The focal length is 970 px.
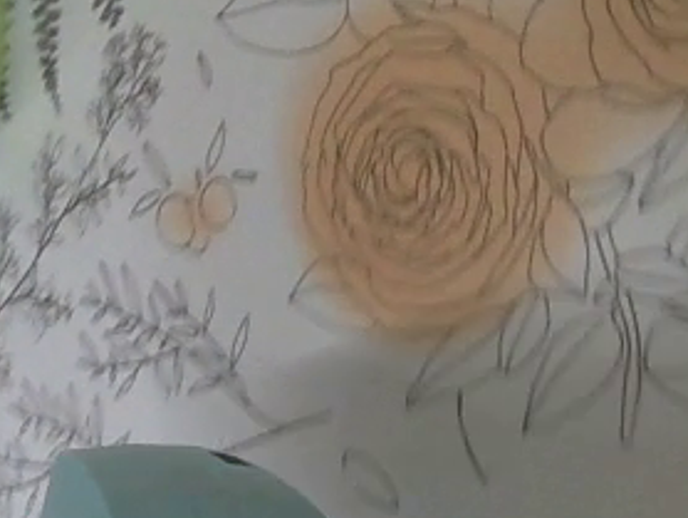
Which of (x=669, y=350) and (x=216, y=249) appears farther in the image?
(x=216, y=249)

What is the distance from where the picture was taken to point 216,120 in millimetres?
155

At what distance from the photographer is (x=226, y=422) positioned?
0.514ft

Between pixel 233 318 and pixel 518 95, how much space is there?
0.058 meters

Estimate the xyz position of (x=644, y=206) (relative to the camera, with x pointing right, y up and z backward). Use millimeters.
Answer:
(33, 6, -113)

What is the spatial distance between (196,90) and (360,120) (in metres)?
0.034

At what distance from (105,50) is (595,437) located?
10.8 centimetres

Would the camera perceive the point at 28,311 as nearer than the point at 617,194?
No

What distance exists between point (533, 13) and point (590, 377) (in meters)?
0.044

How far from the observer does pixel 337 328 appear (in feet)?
0.463

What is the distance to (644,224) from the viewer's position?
0.113 m

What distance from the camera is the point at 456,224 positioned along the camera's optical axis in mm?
128

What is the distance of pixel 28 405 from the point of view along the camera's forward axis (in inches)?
7.60

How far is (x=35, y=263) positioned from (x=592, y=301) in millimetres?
115

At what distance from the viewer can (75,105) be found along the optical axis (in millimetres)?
178

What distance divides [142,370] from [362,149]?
0.201 feet

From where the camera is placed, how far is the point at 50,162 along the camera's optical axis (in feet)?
0.603

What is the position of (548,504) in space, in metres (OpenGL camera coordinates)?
(0.025, -0.030, -0.122)

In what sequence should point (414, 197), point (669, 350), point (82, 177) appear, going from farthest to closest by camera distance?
point (82, 177), point (414, 197), point (669, 350)

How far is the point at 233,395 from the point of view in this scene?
0.155 metres

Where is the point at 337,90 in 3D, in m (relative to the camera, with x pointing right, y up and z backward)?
(-0.001, 0.024, -0.139)

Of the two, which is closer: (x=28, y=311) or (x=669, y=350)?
(x=669, y=350)

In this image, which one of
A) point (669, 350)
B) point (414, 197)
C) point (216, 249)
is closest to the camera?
point (669, 350)
